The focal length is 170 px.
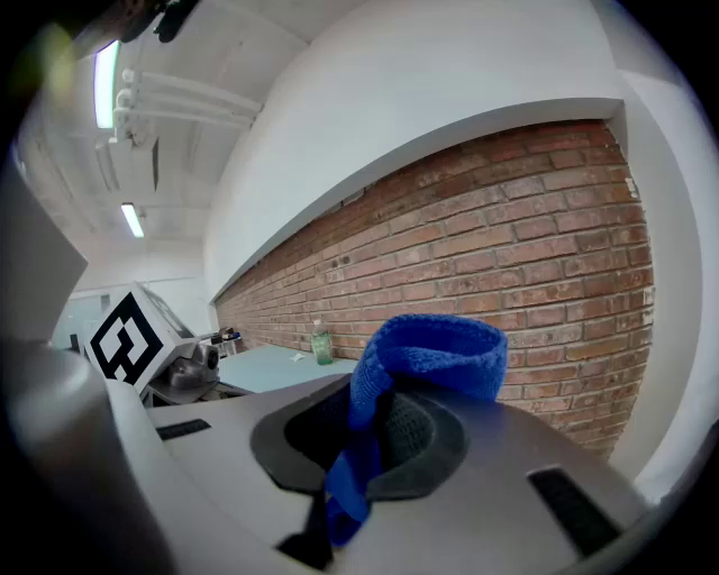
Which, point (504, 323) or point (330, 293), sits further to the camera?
point (330, 293)

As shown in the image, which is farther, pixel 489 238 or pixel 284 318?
pixel 284 318

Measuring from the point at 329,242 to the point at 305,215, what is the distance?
0.164 m

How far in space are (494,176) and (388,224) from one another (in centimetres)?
37.1

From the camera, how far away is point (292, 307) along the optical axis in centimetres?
103.2

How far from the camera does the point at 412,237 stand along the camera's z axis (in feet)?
1.764

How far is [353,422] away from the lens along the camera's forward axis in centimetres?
8.6

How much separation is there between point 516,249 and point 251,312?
199.1cm

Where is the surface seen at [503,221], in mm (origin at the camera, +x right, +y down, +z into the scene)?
(389, -184, 372)

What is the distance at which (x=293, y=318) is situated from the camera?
1044 millimetres

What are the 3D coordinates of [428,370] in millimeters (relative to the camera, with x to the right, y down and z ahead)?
(32, 40, 75)

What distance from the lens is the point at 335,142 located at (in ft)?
1.595

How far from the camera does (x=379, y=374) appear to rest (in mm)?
76

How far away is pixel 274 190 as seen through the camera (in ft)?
2.473

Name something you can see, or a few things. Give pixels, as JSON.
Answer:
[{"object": "cloth", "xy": [433, 350]}]

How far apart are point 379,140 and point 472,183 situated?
0.972ft

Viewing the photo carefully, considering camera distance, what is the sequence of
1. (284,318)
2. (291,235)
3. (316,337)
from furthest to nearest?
1. (284,318)
2. (291,235)
3. (316,337)

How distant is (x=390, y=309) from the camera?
0.623 metres
